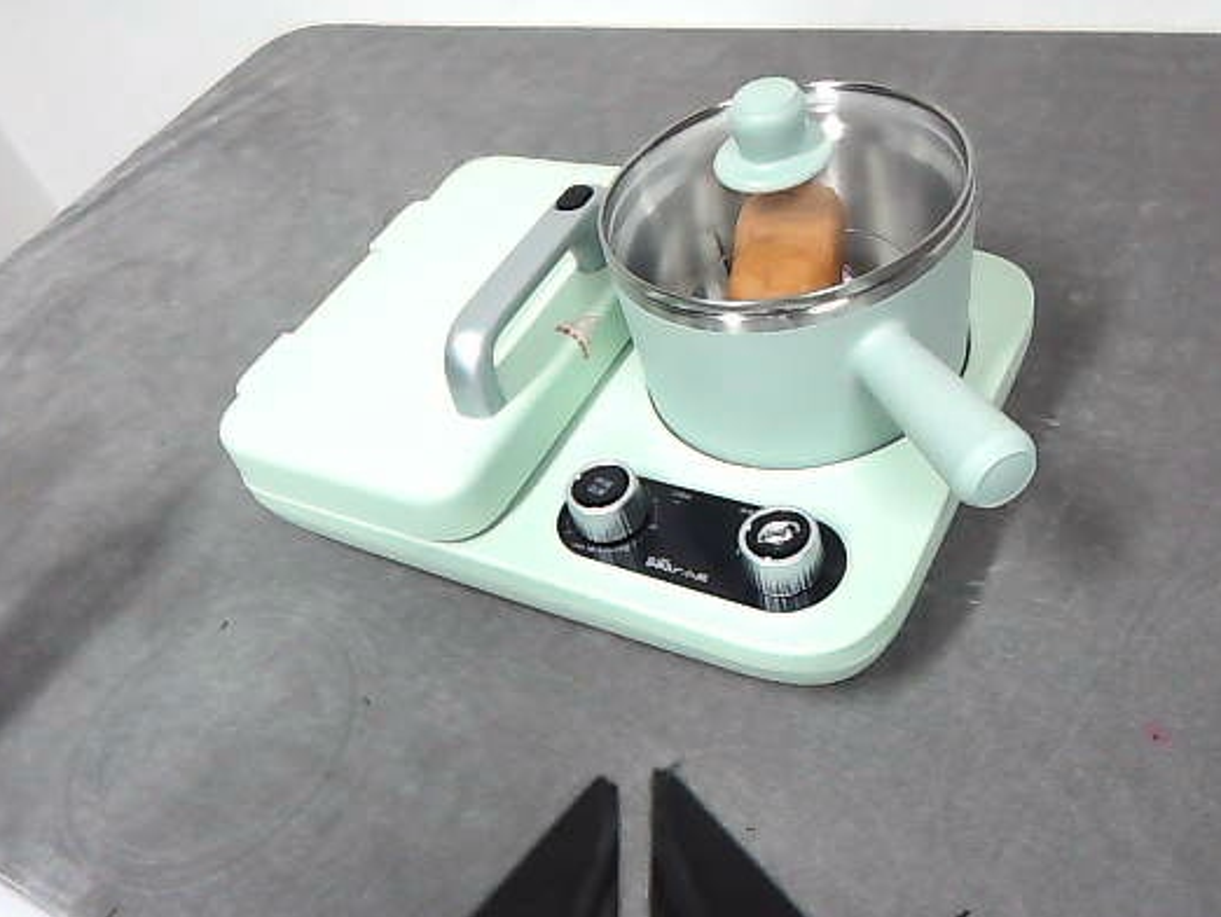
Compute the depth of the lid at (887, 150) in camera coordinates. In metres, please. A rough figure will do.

0.47 m

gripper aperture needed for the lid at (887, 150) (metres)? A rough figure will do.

0.10 m

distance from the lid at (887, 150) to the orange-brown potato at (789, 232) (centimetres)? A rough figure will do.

7 cm

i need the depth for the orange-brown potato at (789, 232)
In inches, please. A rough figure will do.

17 in

